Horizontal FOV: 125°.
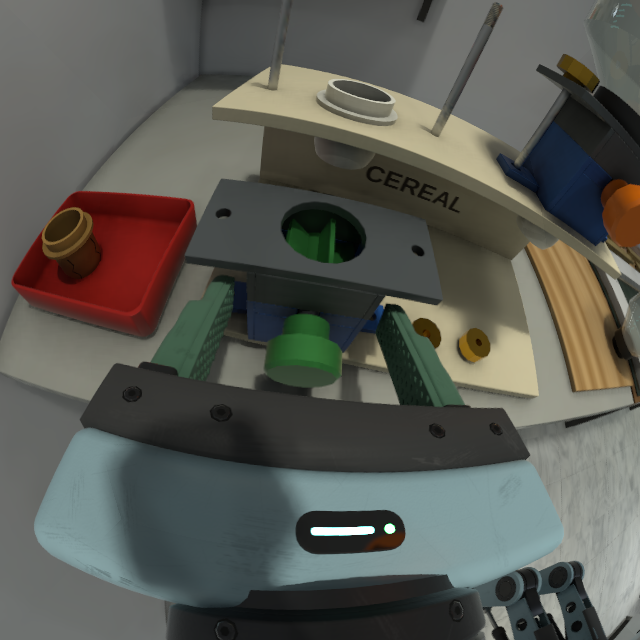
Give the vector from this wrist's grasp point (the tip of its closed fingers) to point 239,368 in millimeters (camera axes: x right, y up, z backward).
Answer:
(-48, -39, -35)

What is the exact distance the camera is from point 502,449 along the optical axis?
0.201 feet

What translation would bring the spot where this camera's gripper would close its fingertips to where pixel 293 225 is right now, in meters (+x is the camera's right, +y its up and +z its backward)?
(-0.009, 0.046, -0.008)

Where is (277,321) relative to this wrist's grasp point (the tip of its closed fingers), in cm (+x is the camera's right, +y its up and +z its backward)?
(-1.8, -0.8, -0.9)

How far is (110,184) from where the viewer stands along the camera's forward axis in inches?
9.63

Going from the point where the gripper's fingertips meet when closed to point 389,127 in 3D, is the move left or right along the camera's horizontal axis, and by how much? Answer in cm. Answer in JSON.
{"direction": "right", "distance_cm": 4.3}

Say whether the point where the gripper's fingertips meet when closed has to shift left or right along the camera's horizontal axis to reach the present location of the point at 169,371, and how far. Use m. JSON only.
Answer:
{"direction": "left", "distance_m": 0.036}

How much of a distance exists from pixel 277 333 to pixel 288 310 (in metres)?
0.029

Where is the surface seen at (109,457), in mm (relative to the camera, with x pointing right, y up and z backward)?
(-38, -25, -39)

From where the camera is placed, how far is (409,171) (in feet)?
0.766

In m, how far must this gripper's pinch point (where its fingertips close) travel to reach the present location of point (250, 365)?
0.067

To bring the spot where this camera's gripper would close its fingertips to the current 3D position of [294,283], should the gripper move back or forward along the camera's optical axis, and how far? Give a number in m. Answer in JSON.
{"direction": "back", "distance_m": 0.023}

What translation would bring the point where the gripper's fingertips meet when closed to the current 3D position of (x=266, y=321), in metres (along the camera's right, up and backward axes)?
(-0.024, -0.008, -0.010)

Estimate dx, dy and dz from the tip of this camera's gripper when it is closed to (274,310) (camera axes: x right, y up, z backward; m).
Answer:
(-0.018, -0.002, 0.001)

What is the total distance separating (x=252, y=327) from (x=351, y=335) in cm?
5.8

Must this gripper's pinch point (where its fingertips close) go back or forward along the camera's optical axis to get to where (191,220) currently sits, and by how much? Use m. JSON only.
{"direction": "forward", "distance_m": 0.053}

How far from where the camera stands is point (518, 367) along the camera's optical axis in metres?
0.222

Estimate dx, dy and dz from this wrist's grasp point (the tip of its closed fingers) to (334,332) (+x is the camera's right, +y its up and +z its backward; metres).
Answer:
(0.014, -0.014, -0.017)

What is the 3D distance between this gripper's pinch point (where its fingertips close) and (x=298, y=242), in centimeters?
3.8
